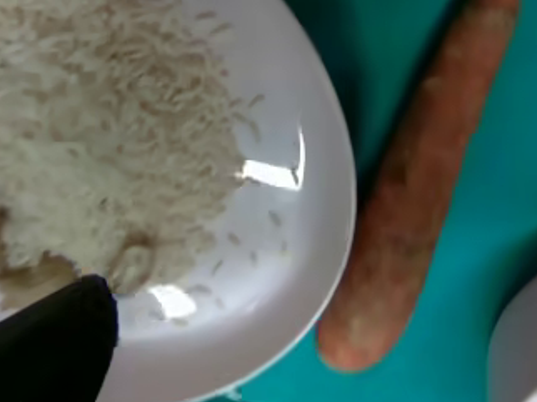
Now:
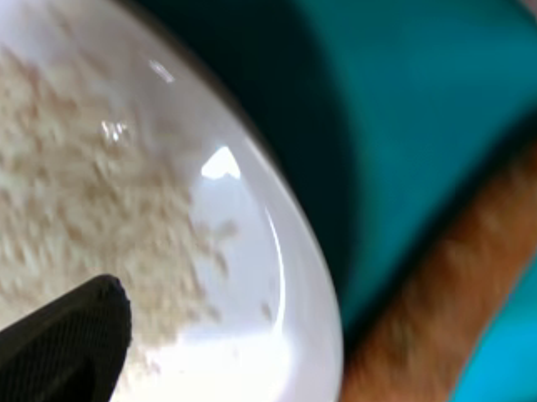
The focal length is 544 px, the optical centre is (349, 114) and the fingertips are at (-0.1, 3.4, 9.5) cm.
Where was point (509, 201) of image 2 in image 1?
[466, 34]
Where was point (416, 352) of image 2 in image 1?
[412, 167]
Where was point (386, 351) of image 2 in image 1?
[389, 176]
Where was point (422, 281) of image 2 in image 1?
[411, 113]
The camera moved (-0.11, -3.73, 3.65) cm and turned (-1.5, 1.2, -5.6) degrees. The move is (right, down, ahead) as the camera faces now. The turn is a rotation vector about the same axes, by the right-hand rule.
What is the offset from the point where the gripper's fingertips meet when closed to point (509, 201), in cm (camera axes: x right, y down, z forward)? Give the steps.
In image 1: (466, 34)
Lens distortion: small
Without the rotation = (466, 34) rotated by (1.5, -1.2, 5.6) degrees = (463, 31)
Shift in y = 31 − 201 = -170 px
Pixels from centre = 31 − 114 = -83 px
Depth = (focal length × move down − pixels from centre × move ahead) / shift = (544 × (-3.73) − (-83) × 3.65) / (-170) = (-2029.12 − (-302.95)) / (-170) = -1726.17 / (-170) = 10.2 cm
Right of the camera = (x − centre x) × depth / focal length = (509 − 349) × 10.2 / 544 = 3.0 cm
Down from the camera = (y − centre y) × depth / focal length = (201 − 114) × 10.2 / 544 = 1.6 cm
Offset = (right, down, depth) − fingertips = (3.0, 1.6, 10.2) − (-0.1, 3.4, 9.5) = (3.1, -1.8, 0.7) cm
If I closed now, would that point be between the fingertips? maybe
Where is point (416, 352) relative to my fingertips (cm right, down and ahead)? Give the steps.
In image 1: (412, 167)
Lens distortion: small
Without the rotation = (412, 167) rotated by (1.5, -1.2, 5.6) degrees = (396, 158)
Shift in y = 158 − 352 = -194 px
Pixels from centre = 158 − 114 = 44 px
Depth = (focal length × move down − pixels from centre × move ahead) / shift = (544 × (-3.73) − 44 × 3.65) / (-194) = (-2029.12 − 160.6) / (-194) = -2189.72 / (-194) = 11.3 cm
Right of the camera = (x − centre x) × depth / focal length = (416 − 349) × 11.3 / 544 = 1.4 cm
Down from the camera = (y − centre y) × depth / focal length = (352 − 114) × 11.3 / 544 = 4.9 cm
Offset = (right, down, depth) − fingertips = (1.4, 4.9, 11.3) − (-0.1, 3.4, 9.5) = (1.5, 1.5, 1.8) cm
If I closed now, would that point be between the fingertips? no
